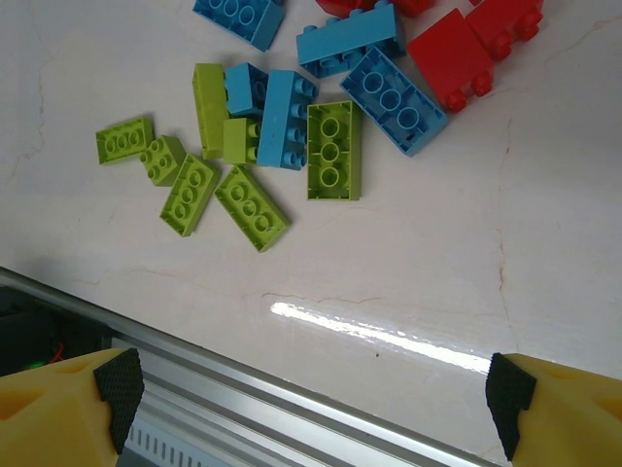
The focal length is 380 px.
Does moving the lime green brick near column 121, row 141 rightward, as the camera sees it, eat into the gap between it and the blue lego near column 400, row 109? yes
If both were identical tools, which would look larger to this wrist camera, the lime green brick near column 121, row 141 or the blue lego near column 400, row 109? the blue lego
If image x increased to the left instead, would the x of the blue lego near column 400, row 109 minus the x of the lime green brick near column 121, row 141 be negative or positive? negative
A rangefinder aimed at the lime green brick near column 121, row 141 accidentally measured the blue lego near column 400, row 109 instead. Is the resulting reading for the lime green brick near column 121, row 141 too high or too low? too low
